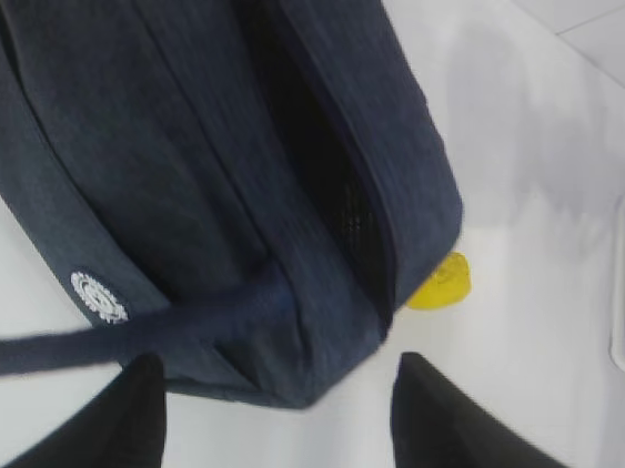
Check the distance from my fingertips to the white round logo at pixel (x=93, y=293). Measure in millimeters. 147 mm
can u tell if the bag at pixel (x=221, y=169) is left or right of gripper Left
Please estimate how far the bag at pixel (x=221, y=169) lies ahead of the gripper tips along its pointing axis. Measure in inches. 1.8 in
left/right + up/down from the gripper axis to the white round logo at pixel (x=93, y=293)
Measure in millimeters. Left 81 mm, then down 33 mm
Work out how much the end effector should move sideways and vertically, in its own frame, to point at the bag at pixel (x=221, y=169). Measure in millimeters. Left 16 mm, then up 40 mm
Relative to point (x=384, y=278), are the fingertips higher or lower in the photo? Lower
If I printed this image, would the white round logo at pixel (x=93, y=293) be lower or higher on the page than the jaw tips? Higher
